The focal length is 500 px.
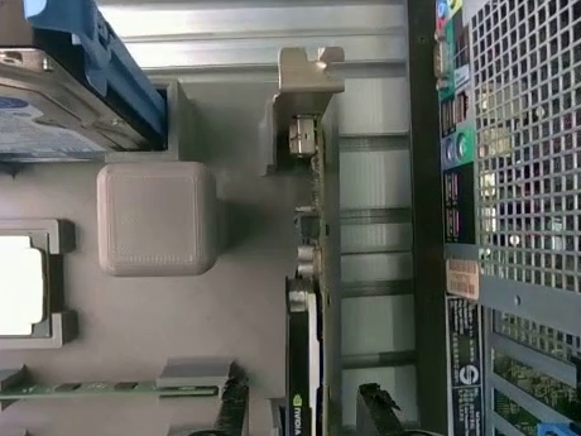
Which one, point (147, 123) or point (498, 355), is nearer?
point (147, 123)

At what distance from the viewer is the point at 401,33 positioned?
27.8 centimetres

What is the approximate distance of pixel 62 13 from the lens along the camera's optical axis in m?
0.110

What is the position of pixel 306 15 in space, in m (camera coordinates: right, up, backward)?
(0.009, 0.109, -0.277)

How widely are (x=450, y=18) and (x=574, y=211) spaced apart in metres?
0.131

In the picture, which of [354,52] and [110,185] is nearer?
[110,185]

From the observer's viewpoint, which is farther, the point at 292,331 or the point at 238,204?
the point at 238,204

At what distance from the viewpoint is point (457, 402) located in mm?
257

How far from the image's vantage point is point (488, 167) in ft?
0.699

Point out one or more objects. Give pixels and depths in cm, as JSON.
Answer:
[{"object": "grey block", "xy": [158, 219], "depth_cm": 12.4}, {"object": "gpu", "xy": [303, 320], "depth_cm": 19.1}]

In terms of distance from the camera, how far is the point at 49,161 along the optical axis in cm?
25.8

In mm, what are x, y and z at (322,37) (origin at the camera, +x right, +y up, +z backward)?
(17, 98, -276)

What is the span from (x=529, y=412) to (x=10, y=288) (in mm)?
247

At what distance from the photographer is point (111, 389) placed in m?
0.238

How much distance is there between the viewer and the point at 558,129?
163 millimetres

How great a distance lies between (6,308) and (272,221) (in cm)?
14.0

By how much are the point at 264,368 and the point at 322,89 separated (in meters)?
0.166

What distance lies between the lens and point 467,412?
256 millimetres
